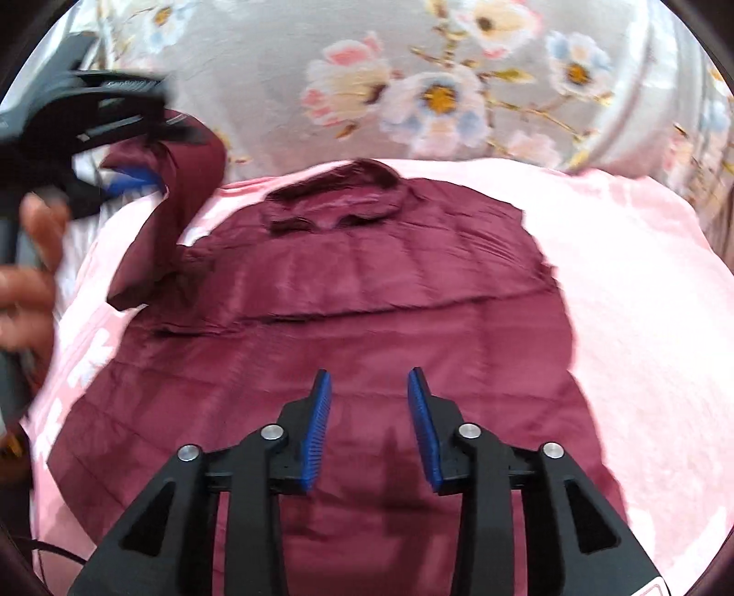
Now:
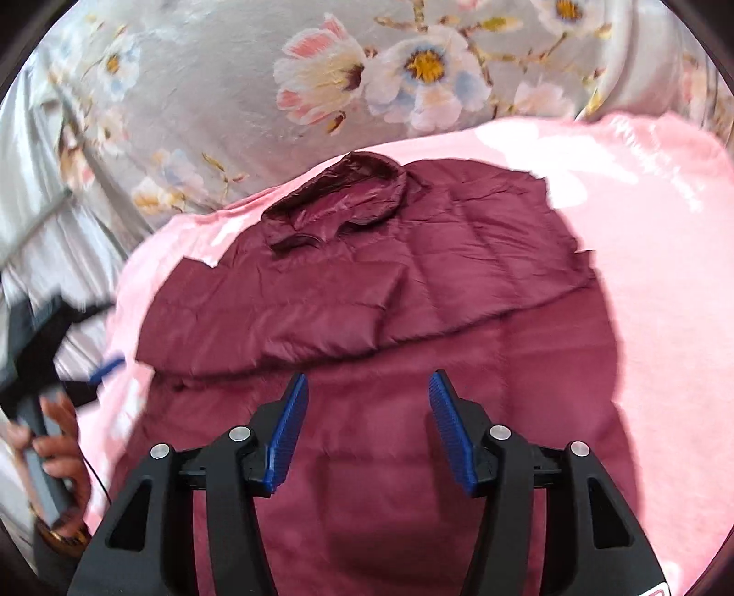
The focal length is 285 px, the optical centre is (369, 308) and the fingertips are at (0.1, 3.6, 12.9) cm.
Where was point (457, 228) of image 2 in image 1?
[446, 234]
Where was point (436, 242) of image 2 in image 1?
[427, 242]
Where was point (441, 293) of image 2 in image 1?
[429, 279]
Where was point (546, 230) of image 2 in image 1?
[519, 247]
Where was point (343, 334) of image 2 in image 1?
[338, 301]
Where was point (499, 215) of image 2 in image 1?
[483, 230]
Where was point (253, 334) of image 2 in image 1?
[247, 296]
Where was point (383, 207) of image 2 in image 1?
[384, 208]
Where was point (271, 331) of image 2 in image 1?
[267, 295]
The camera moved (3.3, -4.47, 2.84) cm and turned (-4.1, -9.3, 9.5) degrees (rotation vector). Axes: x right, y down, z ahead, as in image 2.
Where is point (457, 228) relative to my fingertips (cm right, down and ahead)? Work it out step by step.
Same point in image 1: (446, 234)
Lens distortion: small
With the camera's turn undone = (446, 234) rotated by (4.1, 9.3, -9.5) degrees = (484, 190)
Parallax in y = 190 - 228 = -38 px
Pixels from centre = 190 - 308 = -118 px
Depth = (focal length * move down - pixels from centre * move ahead) / parallax = (285 * (-4.47) - (-118) * 2.84) / (-38) = (-1273.95 - (-335.12)) / (-38) = -938.83 / (-38) = 24.7 cm
Right of the camera ~ 8.1 cm
Down from the camera ~ -7.4 cm
Offset = (right, down, depth) - fingertips = (8.1, -7.4, 24.7) - (0.1, 3.6, 12.9) = (8.0, -11.0, 11.8) cm
Would closing now pinch that exact spot? no
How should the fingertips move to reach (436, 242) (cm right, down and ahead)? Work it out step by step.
Same point in image 1: (427, 242)
Lens distortion: small
With the camera's turn undone = (427, 242) rotated by (4.1, 9.3, -9.5) degrees = (464, 203)
Parallax in y = 203 - 242 = -39 px
Pixels from centre = 203 - 308 = -105 px
Depth = (focal length * move down - pixels from centre * move ahead) / parallax = (285 * (-4.47) - (-105) * 2.84) / (-39) = (-1273.95 - (-298.2)) / (-39) = -975.75 / (-39) = 25.0 cm
Right of the camera ~ 6.1 cm
Down from the camera ~ -6.0 cm
Offset = (right, down, depth) - fingertips = (6.1, -6.0, 25.0) - (0.1, 3.6, 12.9) = (6.0, -9.6, 12.1) cm
Would closing now pinch that exact spot? no
